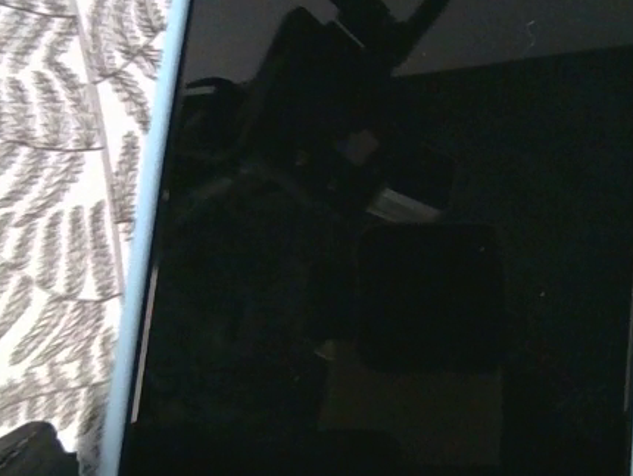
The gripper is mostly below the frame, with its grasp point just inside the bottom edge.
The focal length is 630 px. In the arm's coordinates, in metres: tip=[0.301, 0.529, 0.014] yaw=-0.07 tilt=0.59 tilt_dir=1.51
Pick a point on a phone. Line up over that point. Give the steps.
Phone: pixel (380, 417)
Going straight down, the gripper lands at: (376, 452)
Error right in the picture ≈ 0.001 m
Error up in the picture ≈ 0.006 m
Picture right, in the arm's axes = (cos(yaw), sin(yaw)) = (cos(-0.07), sin(-0.07)) = (0.998, -0.070)
Picture up, in the arm's axes = (-sin(yaw), cos(yaw)) = (0.070, 0.998)
Move = error right × picture right + error up × picture up = 0.001 × (0.998, -0.070) + 0.006 × (0.070, 0.998) = (0.001, 0.006) m
New position = tip + move = (0.301, 0.529) + (0.001, 0.006) = (0.302, 0.535) m
Distance to move = √(0.001² + 0.006²) = 0.006 m
Lined up already (within 0.02 m)? 0.006 < 0.02, so yes
